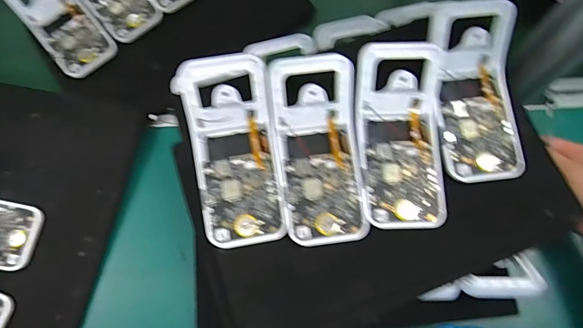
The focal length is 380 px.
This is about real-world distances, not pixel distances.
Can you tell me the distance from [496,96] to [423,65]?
0.089 m

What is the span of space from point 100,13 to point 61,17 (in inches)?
2.34

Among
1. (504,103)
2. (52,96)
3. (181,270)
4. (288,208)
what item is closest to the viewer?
(288,208)

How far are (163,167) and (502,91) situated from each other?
39.0 cm

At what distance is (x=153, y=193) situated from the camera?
457mm

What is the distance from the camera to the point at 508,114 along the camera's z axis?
39.2cm

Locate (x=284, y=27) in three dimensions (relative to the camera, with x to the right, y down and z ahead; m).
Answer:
(-0.011, -0.197, 0.549)

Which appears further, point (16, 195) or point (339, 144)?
point (16, 195)

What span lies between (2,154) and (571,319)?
690 millimetres

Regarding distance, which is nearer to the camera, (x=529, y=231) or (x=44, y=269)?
(x=529, y=231)

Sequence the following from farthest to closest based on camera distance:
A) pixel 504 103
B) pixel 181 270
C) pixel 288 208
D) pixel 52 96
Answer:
pixel 52 96 → pixel 181 270 → pixel 504 103 → pixel 288 208

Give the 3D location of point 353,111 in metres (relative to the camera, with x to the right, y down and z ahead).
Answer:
(0.061, -0.052, 0.376)

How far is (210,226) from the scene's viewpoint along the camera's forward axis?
34.9 centimetres

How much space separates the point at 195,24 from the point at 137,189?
255 millimetres

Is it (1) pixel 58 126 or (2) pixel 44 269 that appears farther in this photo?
(1) pixel 58 126

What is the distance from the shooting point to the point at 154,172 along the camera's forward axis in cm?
46.0

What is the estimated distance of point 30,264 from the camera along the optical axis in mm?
429

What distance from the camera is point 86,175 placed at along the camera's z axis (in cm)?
45.2

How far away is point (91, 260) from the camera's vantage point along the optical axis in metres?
0.434

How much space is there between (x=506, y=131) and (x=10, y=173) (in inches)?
22.51

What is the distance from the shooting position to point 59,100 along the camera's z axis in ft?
1.614

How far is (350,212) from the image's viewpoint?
14.09 inches

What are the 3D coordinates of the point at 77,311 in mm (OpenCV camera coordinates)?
(-242, 166, 423)
